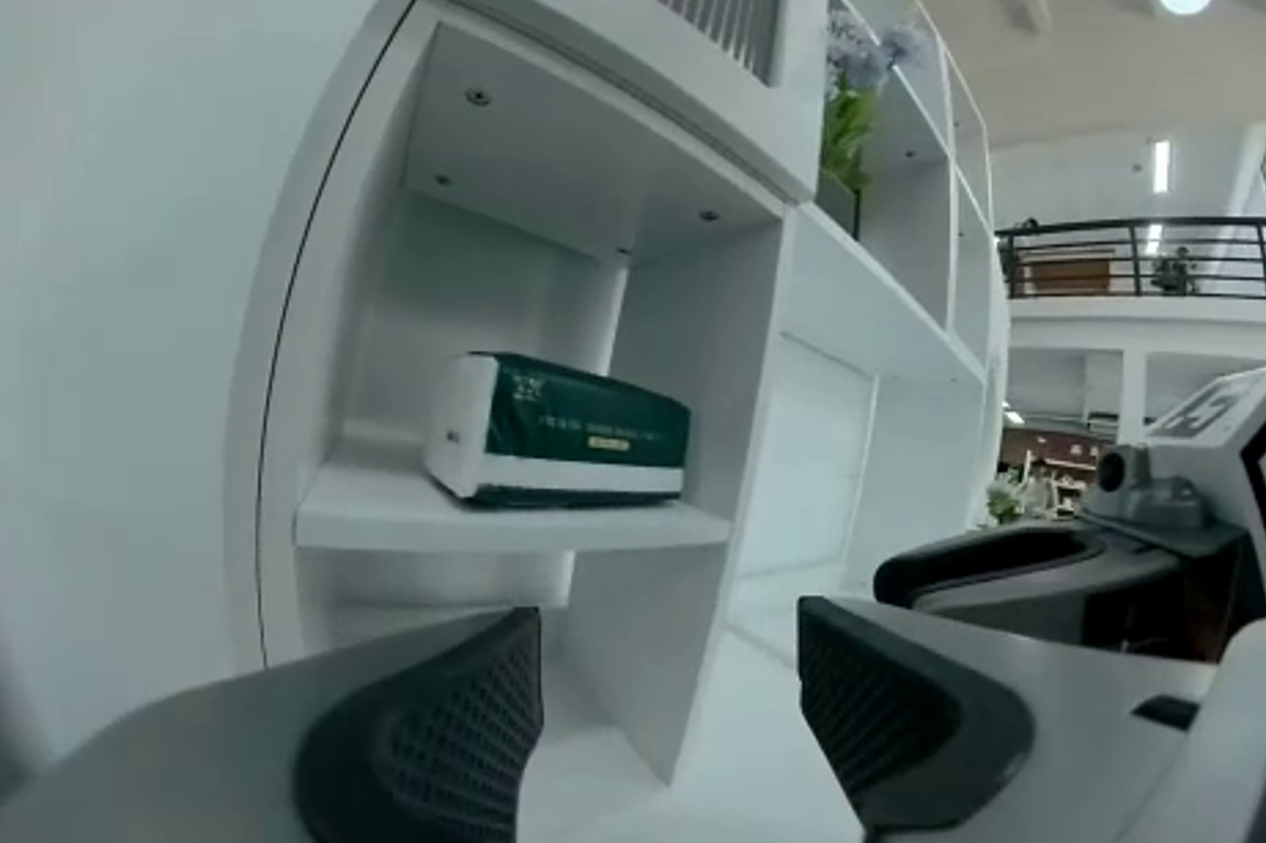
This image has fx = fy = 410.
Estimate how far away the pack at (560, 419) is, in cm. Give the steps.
Actual span ≈ 7.9 cm
Endpoints: (548, 504), (568, 366)
Span in the image = √((568 − 548)² + (504 − 366)²) = 139 px
Depth = focal length × actual span / span in the image = 410 × 7.9 / 139 = 23.3 cm
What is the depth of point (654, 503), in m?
0.30
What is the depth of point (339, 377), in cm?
23.6
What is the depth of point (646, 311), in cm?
42.2
